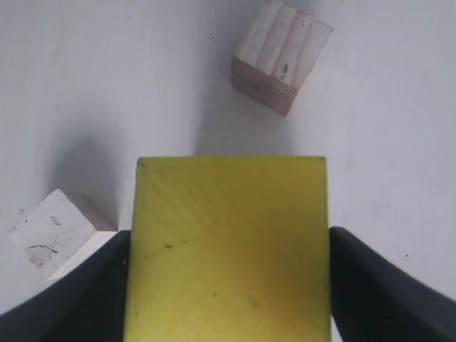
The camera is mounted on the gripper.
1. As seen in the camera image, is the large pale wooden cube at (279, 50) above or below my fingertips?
above
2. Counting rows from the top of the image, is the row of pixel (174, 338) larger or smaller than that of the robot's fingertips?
larger
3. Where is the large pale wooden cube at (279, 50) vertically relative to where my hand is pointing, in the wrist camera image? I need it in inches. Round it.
up 2 inches
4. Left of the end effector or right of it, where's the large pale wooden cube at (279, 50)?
right
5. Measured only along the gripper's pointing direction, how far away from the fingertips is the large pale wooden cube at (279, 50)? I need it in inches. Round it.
approximately 5 inches
